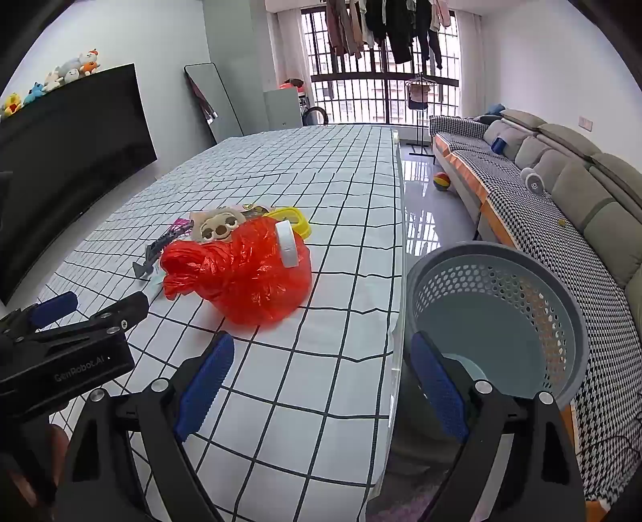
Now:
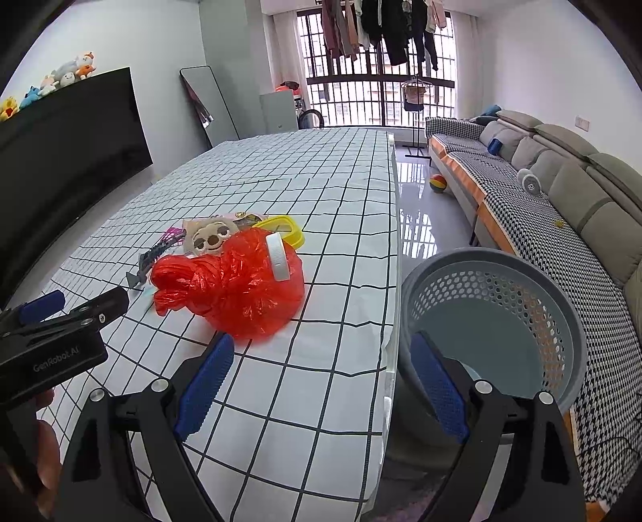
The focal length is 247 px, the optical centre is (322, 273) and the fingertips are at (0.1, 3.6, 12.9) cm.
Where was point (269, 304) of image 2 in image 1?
[277, 291]
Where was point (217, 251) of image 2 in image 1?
[225, 240]
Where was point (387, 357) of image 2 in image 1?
[394, 343]
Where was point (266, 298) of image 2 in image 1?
[274, 285]
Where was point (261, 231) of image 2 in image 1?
[270, 219]
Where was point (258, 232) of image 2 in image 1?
[267, 220]
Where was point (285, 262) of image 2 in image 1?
[295, 248]
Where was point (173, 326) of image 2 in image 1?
[181, 313]
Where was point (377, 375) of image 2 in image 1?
[384, 360]
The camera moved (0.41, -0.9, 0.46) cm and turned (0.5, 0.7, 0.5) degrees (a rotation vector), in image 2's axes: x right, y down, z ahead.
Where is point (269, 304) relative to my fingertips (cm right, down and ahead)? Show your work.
Match in image 1: (277, 291)
Lens distortion: too large to triangulate
Depth: about 20.1 cm
Right of the camera = (x - centre x) * depth / focal length = (269 - 322) * 20.1 / 247 = -4.3 cm
Down from the camera = (y - centre y) * depth / focal length = (304 - 273) * 20.1 / 247 = 2.5 cm
From the fingertips = (right, down, depth) - fingertips = (-4.3, 2.5, 20.1) - (0.1, 3.6, 12.9) = (-4.4, -1.1, 7.2) cm
Between the fingers? no
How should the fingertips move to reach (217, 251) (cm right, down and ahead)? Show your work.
Match in image 1: (225, 240)
Lens distortion: small
With the camera's turn undone = (225, 240) rotated by (-0.5, -0.7, -0.5) degrees = (221, 243)
Parallax in y = 243 - 251 = -8 px, too small to triangulate
Depth: about 27.3 cm
Right of the camera: about -12.4 cm
Down from the camera: about -2.5 cm
From the fingertips = (right, down, depth) - fingertips = (-12.4, -2.5, 27.3) - (0.1, 3.6, 12.9) = (-12.5, -6.1, 14.4) cm
Between the fingers? no
